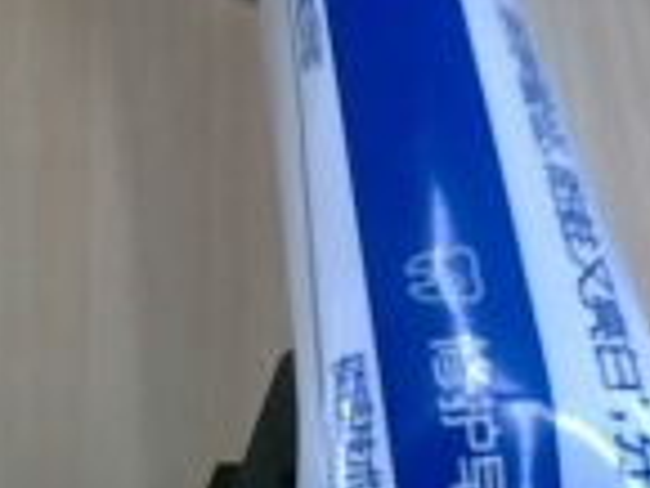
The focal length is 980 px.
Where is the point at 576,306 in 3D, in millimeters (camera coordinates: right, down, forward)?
(18, 5, 70)

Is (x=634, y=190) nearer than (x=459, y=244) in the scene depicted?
No

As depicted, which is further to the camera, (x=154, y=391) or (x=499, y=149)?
(x=154, y=391)

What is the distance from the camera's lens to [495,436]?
2.58 inches

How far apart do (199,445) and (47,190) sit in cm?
6.0

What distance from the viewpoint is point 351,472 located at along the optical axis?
0.224 ft

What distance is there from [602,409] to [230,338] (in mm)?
133

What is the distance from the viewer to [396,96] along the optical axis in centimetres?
7.6

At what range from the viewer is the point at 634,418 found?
67 millimetres

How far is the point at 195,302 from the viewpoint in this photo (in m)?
0.20

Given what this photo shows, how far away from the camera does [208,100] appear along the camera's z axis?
21.1 cm

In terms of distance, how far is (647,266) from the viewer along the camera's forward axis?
201 millimetres

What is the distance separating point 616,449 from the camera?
0.07 metres

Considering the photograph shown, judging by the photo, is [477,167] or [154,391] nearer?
[477,167]

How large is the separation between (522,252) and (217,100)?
14.8cm

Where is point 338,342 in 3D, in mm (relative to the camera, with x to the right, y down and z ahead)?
(1, 7, 72)

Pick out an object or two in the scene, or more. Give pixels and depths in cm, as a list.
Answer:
- tube (455, 261): 7.1 cm
